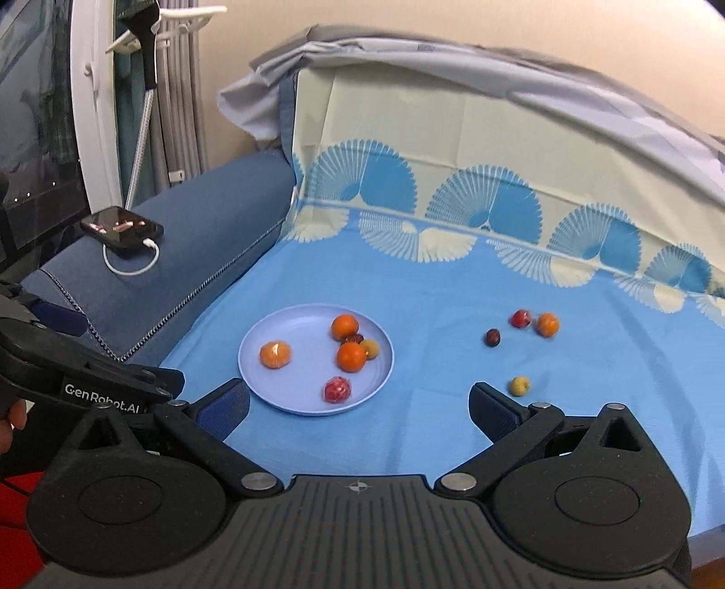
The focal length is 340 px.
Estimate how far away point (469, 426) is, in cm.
35.8
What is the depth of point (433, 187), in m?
0.718
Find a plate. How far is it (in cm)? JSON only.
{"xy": [293, 387], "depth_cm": 39.5}
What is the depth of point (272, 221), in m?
0.695
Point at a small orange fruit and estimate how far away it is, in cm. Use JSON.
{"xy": [547, 324], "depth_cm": 47.9}
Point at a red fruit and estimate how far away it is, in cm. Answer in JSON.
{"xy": [338, 389], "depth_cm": 36.9}
